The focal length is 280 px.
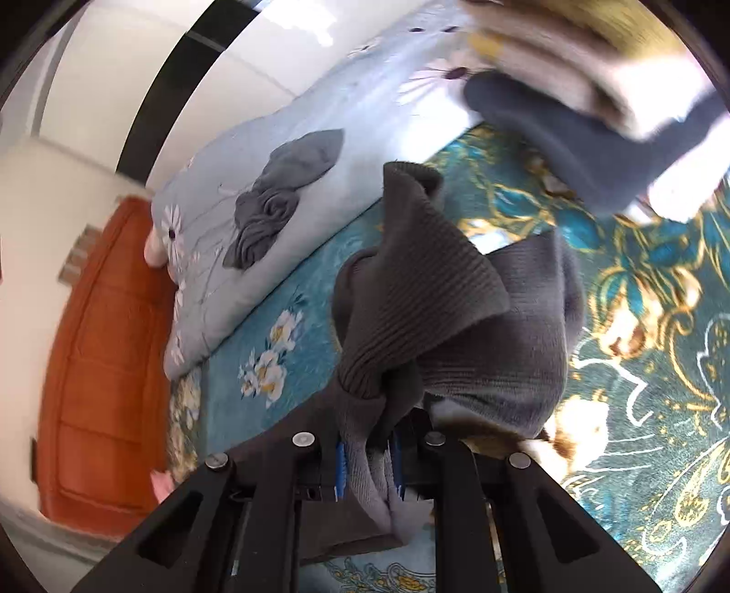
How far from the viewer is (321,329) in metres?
0.383

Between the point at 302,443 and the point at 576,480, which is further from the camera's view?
the point at 576,480

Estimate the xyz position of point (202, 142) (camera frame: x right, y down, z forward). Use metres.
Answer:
(-0.913, -0.971, 1.170)

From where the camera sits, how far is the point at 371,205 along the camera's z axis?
15.10 inches

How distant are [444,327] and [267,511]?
6.5 cm

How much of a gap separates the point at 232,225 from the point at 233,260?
31.6cm

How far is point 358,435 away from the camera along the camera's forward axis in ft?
0.277

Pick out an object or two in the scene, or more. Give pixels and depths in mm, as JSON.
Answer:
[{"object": "small dark garment", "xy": [278, 205], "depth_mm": 467}, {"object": "ribbed cuffs", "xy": [410, 292], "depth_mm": 77}]

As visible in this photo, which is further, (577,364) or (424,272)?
(577,364)

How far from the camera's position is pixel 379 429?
0.090 m

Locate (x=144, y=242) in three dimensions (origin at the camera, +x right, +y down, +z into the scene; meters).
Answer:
(-1.115, -0.363, 1.063)

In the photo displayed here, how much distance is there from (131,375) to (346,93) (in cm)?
123.3

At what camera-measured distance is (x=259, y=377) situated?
1.539ft

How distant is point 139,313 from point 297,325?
1015 mm

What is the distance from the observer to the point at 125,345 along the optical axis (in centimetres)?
83.5

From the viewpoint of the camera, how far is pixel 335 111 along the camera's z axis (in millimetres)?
547

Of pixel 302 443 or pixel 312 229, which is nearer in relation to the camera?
pixel 302 443

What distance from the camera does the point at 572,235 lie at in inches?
7.37
